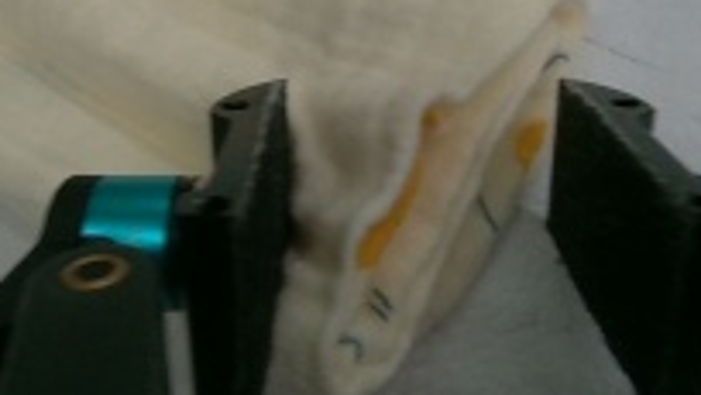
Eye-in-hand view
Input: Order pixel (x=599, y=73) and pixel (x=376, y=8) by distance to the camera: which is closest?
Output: Pixel (x=376, y=8)
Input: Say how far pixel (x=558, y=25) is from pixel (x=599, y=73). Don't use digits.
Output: Three centimetres
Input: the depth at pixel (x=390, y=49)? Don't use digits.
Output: Nine centimetres
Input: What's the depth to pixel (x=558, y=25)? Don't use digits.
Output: Nine centimetres
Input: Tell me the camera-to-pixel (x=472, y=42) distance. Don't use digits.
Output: Nine centimetres
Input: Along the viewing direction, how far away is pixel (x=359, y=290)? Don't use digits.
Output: Eight centimetres
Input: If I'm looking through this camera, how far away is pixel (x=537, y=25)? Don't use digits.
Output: Nine centimetres
